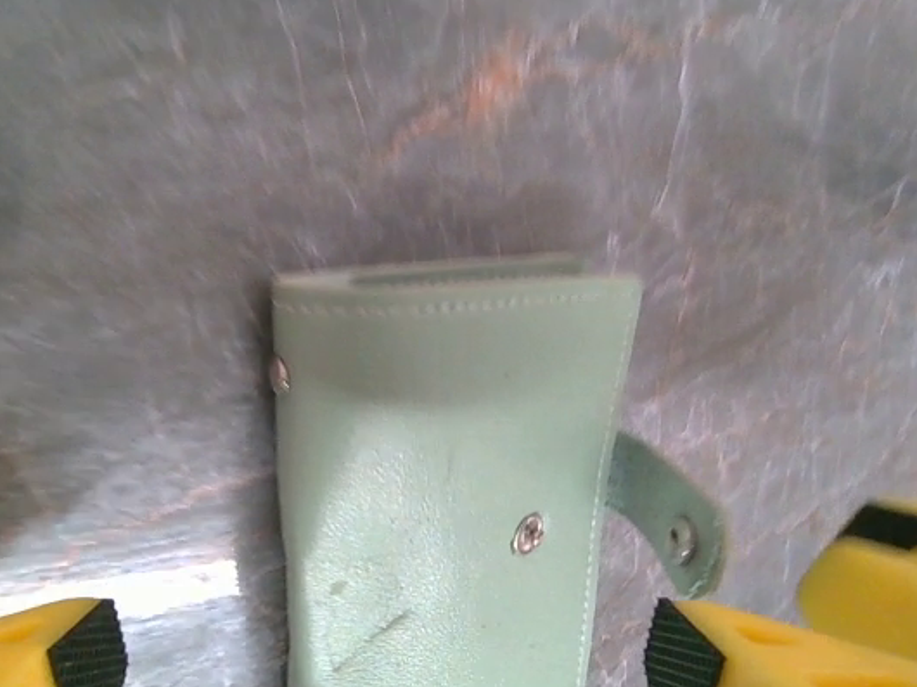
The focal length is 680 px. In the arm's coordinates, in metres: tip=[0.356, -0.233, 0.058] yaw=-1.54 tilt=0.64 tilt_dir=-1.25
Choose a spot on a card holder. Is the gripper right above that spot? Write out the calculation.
Card holder: at (436, 518)
Where the gripper would land: (274, 535)
Gap right in the picture: about 0.028 m
Gap up in the picture: about -0.001 m
Picture right, in the arm's axes = (cos(yaw), sin(yaw)) = (cos(-1.54), sin(-1.54)) = (0.031, -1.000)
Picture up, in the arm's axes = (-sin(yaw), cos(yaw)) = (1.000, 0.031)
Move = gap right * picture right + gap up * picture up = 0.028 * (0.031, -1.000) + (-0.001) * (1.000, 0.031) = (0.000, -0.028) m
Goal = tip + move = (0.356, -0.233) + (0.000, -0.028) = (0.356, -0.261) m
Distance to move = sqrt(0.000^2 + (-0.028)^2) = 0.028 m
Lined up (within 0.02 m)? 0.028 >= 0.02, so no
